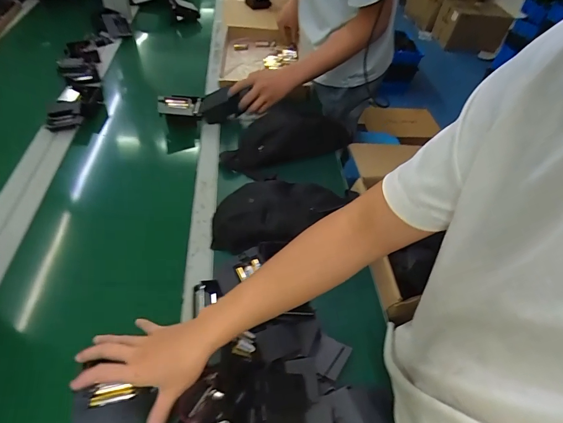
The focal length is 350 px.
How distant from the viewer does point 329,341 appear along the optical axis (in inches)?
21.71

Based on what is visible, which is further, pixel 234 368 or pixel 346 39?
pixel 346 39

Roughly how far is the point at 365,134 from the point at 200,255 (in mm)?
1029

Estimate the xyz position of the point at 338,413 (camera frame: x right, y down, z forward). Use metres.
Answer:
(0.077, 0.274, 0.475)

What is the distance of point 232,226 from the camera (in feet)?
2.080

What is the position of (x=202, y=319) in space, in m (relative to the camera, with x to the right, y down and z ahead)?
(-0.093, 0.126, 0.408)

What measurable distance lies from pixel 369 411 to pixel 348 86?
0.811 metres

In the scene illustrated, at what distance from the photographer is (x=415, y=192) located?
13.07 inches

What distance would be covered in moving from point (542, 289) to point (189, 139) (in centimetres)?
82.9

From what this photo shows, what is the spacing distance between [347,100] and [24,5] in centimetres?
128.3

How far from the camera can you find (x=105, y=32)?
123.3 cm

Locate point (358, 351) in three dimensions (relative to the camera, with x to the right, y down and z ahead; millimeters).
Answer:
(118, 217, 540)

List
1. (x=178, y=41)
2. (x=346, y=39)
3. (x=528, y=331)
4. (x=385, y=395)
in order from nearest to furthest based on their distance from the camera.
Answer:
(x=528, y=331) < (x=385, y=395) < (x=346, y=39) < (x=178, y=41)

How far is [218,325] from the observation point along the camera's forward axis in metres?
0.393

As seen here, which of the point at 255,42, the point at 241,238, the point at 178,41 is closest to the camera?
the point at 241,238

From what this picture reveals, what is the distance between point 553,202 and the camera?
23.0 centimetres

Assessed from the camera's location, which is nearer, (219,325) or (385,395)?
(219,325)

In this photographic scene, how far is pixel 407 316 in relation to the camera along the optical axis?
1.901ft

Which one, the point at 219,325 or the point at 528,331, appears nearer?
the point at 528,331

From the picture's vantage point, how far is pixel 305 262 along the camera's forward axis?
39.7cm

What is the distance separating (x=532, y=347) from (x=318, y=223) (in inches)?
9.22

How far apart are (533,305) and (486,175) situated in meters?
0.099

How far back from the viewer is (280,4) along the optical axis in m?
1.583
